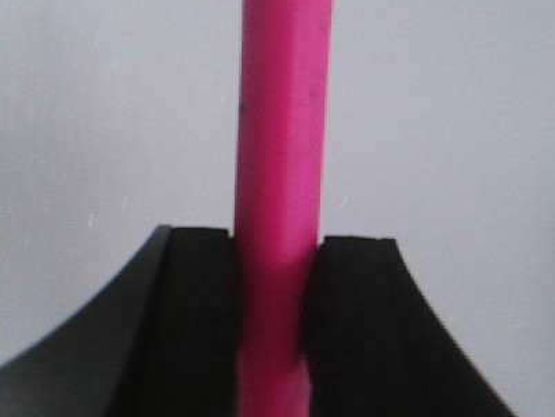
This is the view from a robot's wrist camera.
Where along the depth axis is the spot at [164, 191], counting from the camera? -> Roughly 209 millimeters
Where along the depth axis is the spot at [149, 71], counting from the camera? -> Roughly 210 millimeters
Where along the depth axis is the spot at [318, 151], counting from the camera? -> Roughly 110 millimeters
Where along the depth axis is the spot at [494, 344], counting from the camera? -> Roughly 241 millimeters
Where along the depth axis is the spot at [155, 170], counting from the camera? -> Roughly 209 millimeters
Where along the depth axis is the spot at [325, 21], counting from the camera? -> Roughly 104 millimeters
